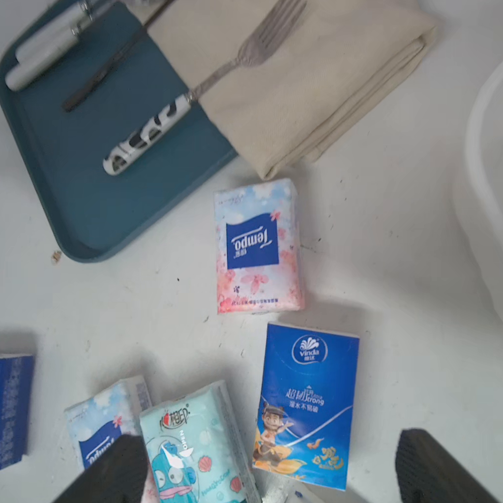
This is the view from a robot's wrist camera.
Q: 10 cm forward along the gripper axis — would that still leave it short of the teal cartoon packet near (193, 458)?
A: No
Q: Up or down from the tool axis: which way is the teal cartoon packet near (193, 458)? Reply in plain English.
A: In the gripper's frame, pointing straight at the teal cartoon packet near (193, 458) requires the gripper to move down.
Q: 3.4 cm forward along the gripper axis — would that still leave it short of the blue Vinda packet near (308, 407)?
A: Yes
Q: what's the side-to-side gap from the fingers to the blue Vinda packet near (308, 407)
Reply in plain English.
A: The lateral move that lines the hand up with the blue Vinda packet near (308, 407) is 3.1 cm right.
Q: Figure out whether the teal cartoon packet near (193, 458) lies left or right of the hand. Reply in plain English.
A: To bring the tool in line with the teal cartoon packet near (193, 458), nudge it left.
